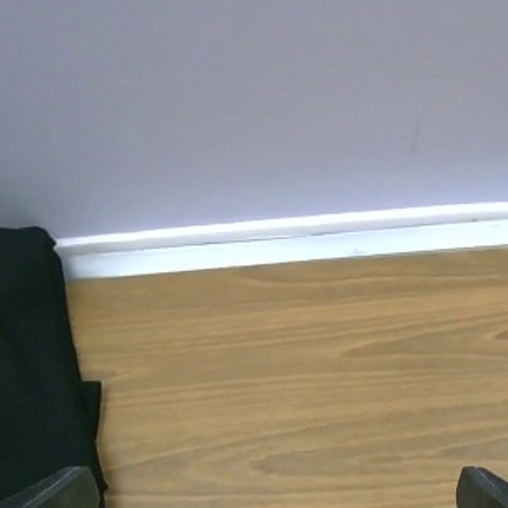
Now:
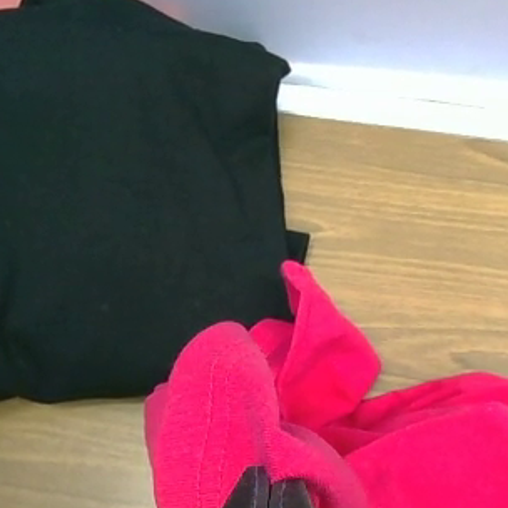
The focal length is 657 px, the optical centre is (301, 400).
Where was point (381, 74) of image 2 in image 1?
[155, 230]
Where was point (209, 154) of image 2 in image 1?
out of view
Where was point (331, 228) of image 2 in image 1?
[125, 371]
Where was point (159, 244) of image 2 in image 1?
out of view
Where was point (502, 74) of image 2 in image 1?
[256, 210]
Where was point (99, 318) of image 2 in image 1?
out of view
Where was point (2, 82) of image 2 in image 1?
out of view
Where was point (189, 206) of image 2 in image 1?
out of view
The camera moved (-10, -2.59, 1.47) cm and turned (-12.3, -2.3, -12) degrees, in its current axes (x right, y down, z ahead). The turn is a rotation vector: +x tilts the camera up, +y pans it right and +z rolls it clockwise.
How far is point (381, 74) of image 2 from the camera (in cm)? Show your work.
In image 1: (155, 230)
Lens distortion: small
Corrected for the turn = (155, 230) rotated by (12.3, 2.3, 12) degrees = (228, 44)
Shift in x = 228 - 381 = -153 px
Pixels from centre = 228 - 301 = -73 px
Depth = (focal length · move right - pixels from centre · move ahead) / shift = (657 · (-10) - (-73) · 1.47) / (-153) = (-6570 - (-107.31)) / (-153) = -6462.69 / (-153) = 42.2 cm
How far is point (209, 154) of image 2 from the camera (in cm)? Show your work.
In image 1: out of view, so can't triangulate
Estimated depth ≈ 35.5 cm
